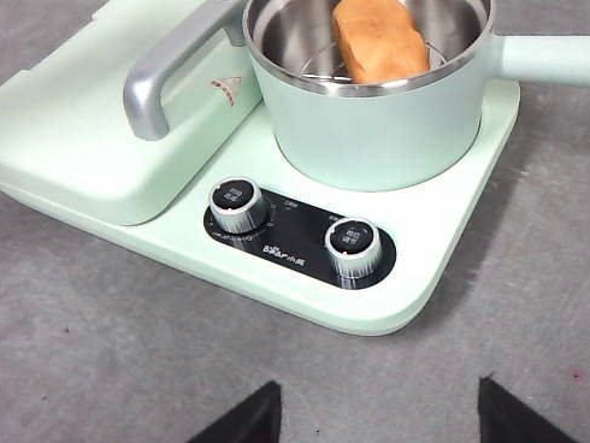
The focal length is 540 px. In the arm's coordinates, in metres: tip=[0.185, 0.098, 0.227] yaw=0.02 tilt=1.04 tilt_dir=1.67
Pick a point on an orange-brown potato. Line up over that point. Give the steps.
Orange-brown potato: at (379, 33)
Spot straight below the gripper: below the picture
Error right in the picture: about -0.009 m
Error up in the picture: about 0.263 m
Picture right, in the arm's axes = (cos(yaw), sin(yaw)) = (cos(0.02), sin(0.02)) = (1.000, 0.020)
Picture up, in the arm's axes = (-sin(yaw), cos(yaw)) = (-0.020, 1.000)
Move = error right * picture right + error up * picture up = -0.009 * (1.000, 0.020) + 0.263 * (-0.020, 1.000) = (-0.014, 0.263) m
New position = tip + move = (0.185, 0.098) + (-0.014, 0.263) = (0.171, 0.361) m
Length of the move = sqrt((-0.014)^2 + 0.263^2) = 0.263 m
Lined up before moving (within 0.02 m)? 0.263 >= 0.02, so no
